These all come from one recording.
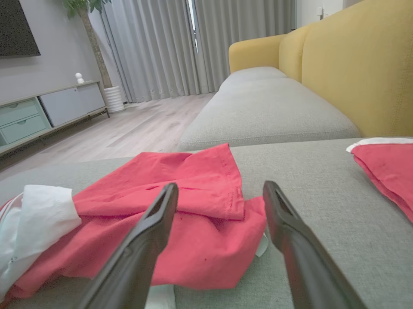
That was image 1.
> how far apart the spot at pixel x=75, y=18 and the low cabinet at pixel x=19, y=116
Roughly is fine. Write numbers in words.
one hundred ninety-three centimetres
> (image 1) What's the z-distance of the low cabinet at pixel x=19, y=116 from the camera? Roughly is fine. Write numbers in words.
one hundred ninety-three centimetres
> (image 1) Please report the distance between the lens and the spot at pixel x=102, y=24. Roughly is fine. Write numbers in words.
three hundred sixty-one centimetres
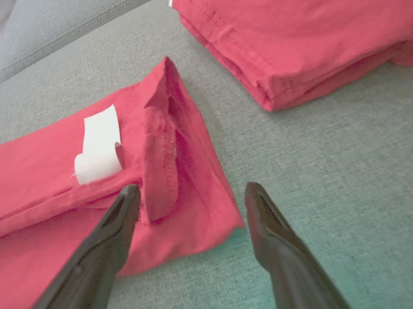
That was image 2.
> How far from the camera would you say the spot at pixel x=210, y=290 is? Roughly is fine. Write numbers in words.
thirteen centimetres
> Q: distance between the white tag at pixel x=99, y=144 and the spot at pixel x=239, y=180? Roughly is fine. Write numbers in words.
nine centimetres
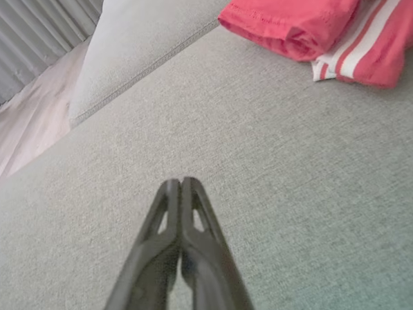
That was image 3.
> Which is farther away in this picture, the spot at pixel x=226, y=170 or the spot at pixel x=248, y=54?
the spot at pixel x=248, y=54
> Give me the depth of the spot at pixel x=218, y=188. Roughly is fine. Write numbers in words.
twenty-one centimetres
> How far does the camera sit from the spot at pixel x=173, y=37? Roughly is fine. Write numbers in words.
sixty-two centimetres
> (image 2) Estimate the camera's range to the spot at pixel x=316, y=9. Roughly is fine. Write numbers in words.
seventeen centimetres
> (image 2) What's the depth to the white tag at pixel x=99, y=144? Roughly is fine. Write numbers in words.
sixteen centimetres
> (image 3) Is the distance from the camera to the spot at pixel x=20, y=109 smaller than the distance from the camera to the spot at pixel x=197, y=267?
no
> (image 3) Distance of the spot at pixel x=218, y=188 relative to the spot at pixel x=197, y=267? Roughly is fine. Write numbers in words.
fourteen centimetres
